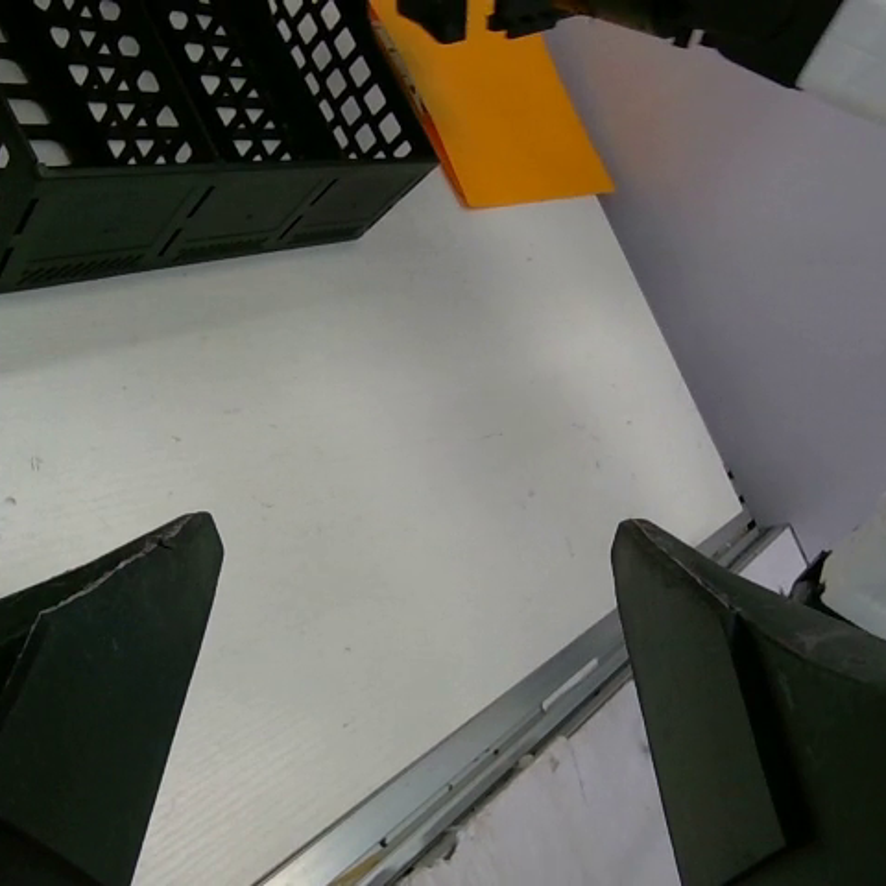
Question: State the lateral offset of the black bin at pixel column 89, row 139 with respect to the gripper tips. Report lengths in inches.
Answer: Relative to the jaws, the side-to-side position of the black bin at pixel column 89, row 139 is 7.1 inches left.

Question: Teleop check — nudging the hand 6.8 inches forward, would it still be short of the black bin at pixel column 89, row 139?
Answer: yes

